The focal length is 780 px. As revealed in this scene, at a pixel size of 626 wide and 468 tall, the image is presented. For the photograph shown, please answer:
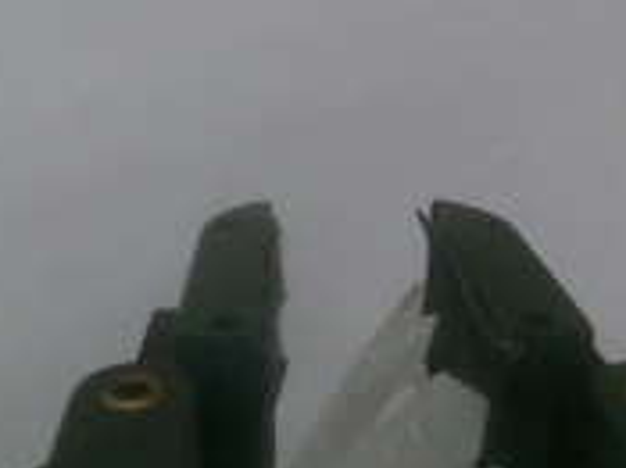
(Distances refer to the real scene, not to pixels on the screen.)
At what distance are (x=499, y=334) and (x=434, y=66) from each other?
136 millimetres

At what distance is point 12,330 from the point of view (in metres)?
0.15

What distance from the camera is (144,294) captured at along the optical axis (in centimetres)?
16.1

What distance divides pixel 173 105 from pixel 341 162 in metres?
0.04

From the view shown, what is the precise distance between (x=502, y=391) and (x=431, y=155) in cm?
11.3

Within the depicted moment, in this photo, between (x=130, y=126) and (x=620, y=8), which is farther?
(x=620, y=8)

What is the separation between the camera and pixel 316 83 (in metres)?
0.20

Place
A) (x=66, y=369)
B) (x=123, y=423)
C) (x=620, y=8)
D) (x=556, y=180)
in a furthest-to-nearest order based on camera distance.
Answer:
(x=620, y=8), (x=556, y=180), (x=66, y=369), (x=123, y=423)

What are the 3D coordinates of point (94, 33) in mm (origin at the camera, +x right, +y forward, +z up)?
(-59, 207, 54)

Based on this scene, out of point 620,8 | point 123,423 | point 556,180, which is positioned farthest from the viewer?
point 620,8

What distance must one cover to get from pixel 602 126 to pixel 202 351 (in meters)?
0.15

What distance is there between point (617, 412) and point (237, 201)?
4.60 inches

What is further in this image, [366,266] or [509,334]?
[366,266]

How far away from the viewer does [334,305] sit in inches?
6.40

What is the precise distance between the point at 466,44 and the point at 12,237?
0.418ft

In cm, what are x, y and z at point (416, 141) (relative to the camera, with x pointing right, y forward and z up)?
(2.5, 19.0, 2.3)

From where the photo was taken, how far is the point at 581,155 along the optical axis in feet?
0.62

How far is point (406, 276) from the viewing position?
167 millimetres

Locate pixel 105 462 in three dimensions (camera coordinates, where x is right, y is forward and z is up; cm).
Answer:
(-1.7, 6.2, -1.8)

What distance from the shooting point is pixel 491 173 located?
0.19 meters

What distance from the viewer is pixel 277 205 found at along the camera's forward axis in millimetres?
177

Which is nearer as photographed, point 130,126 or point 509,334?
point 509,334

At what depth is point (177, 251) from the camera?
16.8 cm
